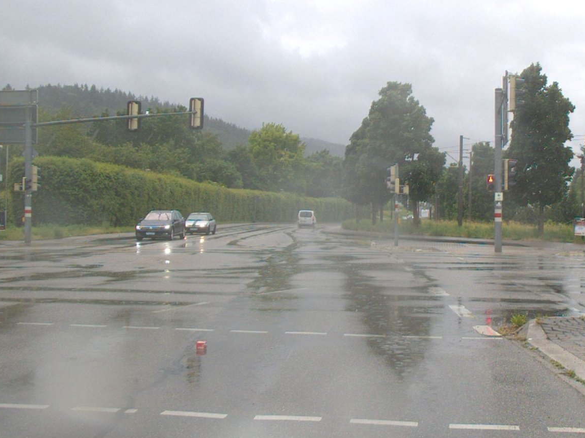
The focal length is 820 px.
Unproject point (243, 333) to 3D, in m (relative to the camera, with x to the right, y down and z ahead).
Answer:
(-0.59, 1.32, 10.00)

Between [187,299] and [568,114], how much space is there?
1389 inches

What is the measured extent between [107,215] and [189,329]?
43644mm

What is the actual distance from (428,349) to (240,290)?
7.00m

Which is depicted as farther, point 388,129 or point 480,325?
point 388,129

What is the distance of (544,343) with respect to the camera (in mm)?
9274

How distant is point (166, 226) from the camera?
4228cm

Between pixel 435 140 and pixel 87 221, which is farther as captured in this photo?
pixel 435 140

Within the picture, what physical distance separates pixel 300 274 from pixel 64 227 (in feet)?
100

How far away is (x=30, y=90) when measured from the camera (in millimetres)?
39003

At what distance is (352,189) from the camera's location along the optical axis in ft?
209

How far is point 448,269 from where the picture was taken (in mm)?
20659

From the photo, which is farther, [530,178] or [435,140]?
[435,140]

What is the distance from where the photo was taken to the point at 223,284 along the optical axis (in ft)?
53.0

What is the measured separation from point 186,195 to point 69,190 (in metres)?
25.4

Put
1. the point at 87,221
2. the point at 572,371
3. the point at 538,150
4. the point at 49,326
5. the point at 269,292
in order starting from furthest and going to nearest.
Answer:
the point at 87,221, the point at 538,150, the point at 269,292, the point at 49,326, the point at 572,371

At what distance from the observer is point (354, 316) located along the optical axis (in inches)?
457

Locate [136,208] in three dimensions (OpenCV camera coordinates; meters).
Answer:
(-10.49, -0.70, 56.53)

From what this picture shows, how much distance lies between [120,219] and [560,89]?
28779 mm

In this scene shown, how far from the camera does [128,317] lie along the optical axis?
1135 centimetres

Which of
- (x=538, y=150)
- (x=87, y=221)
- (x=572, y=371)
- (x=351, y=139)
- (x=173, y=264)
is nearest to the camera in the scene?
(x=572, y=371)

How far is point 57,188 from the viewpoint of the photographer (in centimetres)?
4906

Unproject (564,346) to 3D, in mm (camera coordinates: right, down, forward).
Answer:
(2996, 1342, 8918)
